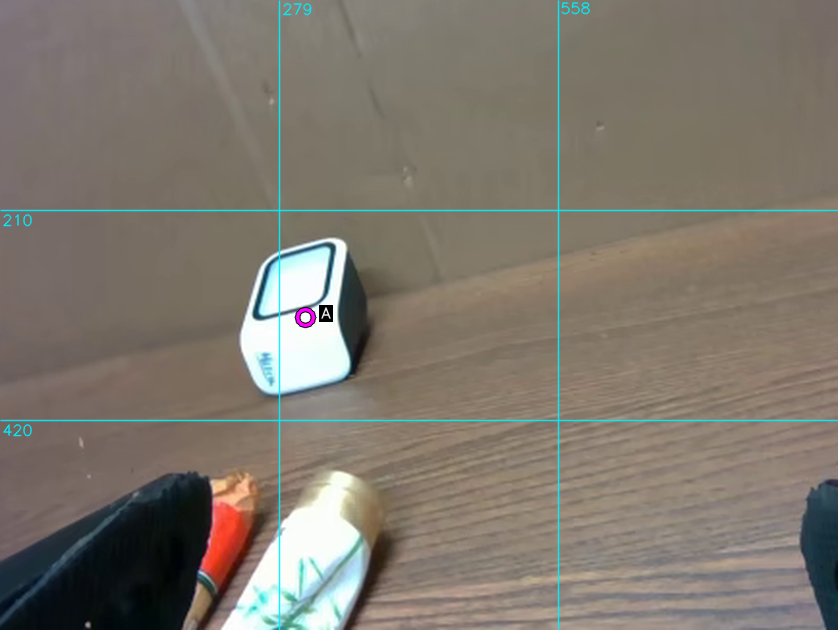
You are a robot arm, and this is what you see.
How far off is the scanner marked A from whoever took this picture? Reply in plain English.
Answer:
Approximately 51.7 cm.
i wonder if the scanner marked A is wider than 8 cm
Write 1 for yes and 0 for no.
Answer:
1
